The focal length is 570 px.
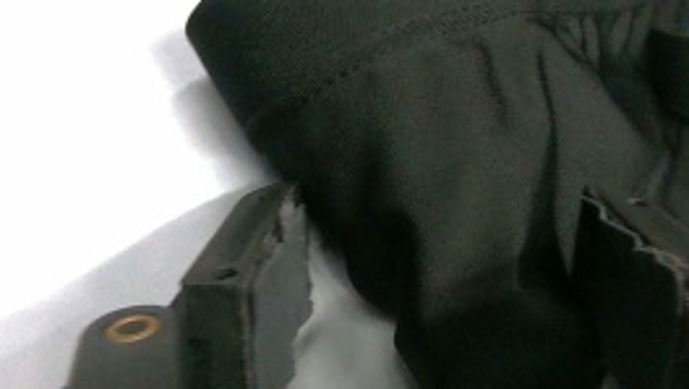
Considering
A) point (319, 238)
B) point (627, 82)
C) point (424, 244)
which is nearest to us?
point (424, 244)

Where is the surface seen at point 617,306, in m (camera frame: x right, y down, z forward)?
(0.040, 0.016, 0.079)

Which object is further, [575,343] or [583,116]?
[583,116]

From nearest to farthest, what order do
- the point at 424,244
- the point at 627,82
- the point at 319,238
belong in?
the point at 424,244 → the point at 319,238 → the point at 627,82

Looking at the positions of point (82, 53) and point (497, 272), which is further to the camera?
point (82, 53)

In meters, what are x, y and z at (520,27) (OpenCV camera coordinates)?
(0.033, -0.031, 0.105)

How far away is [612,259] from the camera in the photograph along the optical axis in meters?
0.081

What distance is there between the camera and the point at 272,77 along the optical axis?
0.088 meters

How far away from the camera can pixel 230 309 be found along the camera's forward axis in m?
0.067

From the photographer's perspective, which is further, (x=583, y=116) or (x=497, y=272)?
(x=583, y=116)

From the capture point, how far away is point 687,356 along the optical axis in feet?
0.213

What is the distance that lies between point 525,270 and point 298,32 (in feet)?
0.175

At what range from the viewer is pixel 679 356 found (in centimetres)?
6.5

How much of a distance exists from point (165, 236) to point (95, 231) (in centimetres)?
1.2

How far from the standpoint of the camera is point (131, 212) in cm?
10.6

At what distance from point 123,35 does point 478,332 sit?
9.0 cm

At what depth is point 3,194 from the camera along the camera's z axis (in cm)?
9.9

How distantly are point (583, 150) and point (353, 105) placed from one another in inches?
2.01

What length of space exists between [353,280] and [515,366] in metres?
0.032

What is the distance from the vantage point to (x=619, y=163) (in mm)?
124

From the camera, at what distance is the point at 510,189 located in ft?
0.314

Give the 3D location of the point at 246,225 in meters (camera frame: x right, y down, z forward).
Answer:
(-0.013, 0.004, 0.080)
